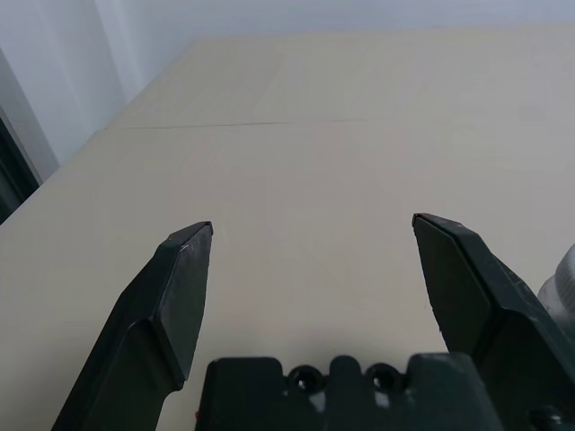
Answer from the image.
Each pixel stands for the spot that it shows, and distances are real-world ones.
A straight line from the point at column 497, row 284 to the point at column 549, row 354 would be 1.8 cm long.
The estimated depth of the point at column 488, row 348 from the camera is 8.2 cm.
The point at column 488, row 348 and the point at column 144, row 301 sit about 8.0 cm from each other.
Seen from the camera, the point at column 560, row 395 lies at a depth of 6.5 cm.
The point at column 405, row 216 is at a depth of 32.4 cm.
